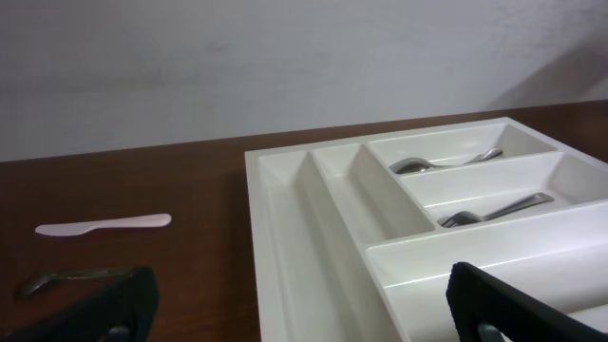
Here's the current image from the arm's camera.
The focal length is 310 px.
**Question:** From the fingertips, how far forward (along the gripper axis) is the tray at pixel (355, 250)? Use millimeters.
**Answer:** ~143 millimeters

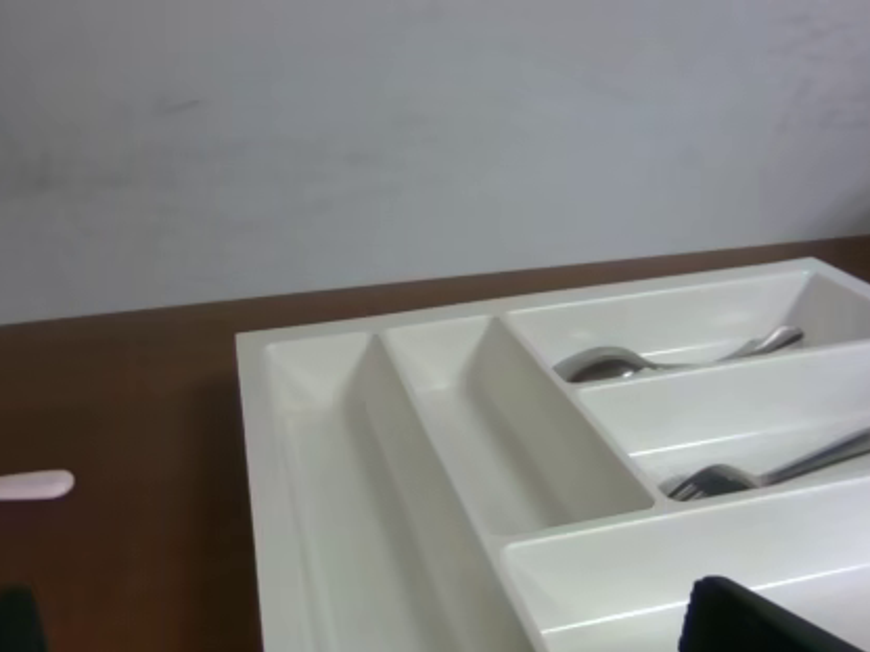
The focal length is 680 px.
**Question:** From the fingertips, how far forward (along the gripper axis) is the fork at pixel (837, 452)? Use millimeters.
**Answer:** ~258 millimeters

